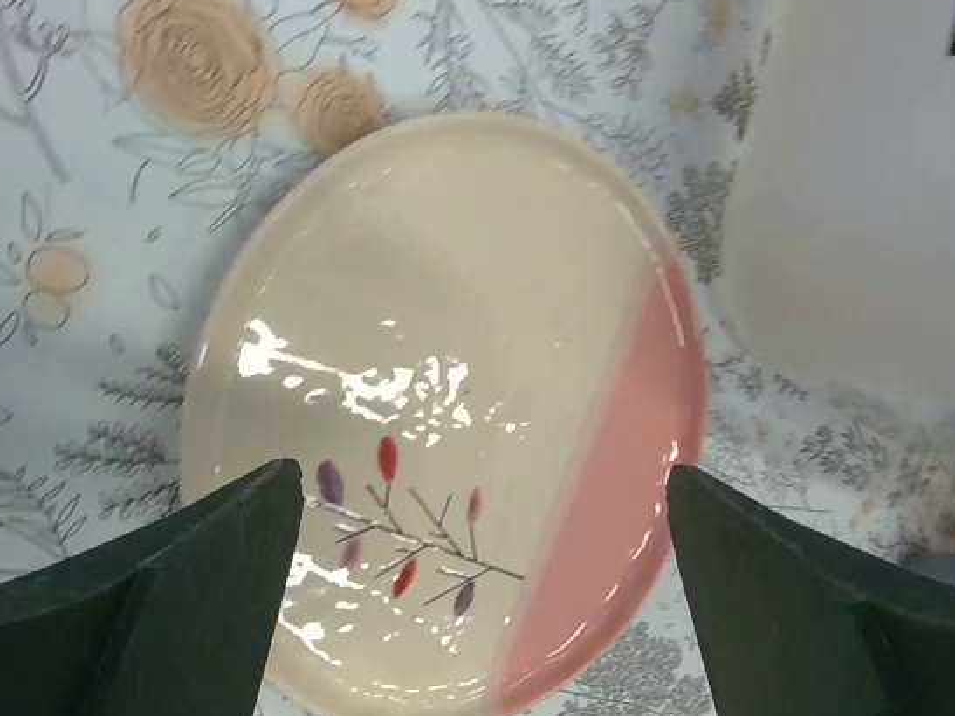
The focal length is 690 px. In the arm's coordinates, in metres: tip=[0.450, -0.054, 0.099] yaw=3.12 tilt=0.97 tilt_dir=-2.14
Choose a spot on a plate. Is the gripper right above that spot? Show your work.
Plate: at (453, 411)
Going straight down, the gripper lands at: (343, 439)
Gap right in the image ≈ 0.039 m
Gap up in the image ≈ 0.006 m
Image right, in the arm's axes = (cos(yaw), sin(yaw)) = (cos(3.12), sin(3.12)) = (-1.000, 0.022)
Image up, in the arm's axes = (-sin(yaw), cos(yaw)) = (-0.022, -1.000)
Move = gap right × image right + gap up × image up = 0.039 × (-1.000, 0.022) + 0.006 × (-0.022, -1.000) = (-0.039, -0.005) m
Goal = tip + move = (0.450, -0.054) + (-0.039, -0.005) = (0.411, -0.059) m
Distance to move = √((-0.039)² + (-0.005)²) = 0.039 m
Lined up (within 0.02 m)? 0.039 ≥ 0.02, so no
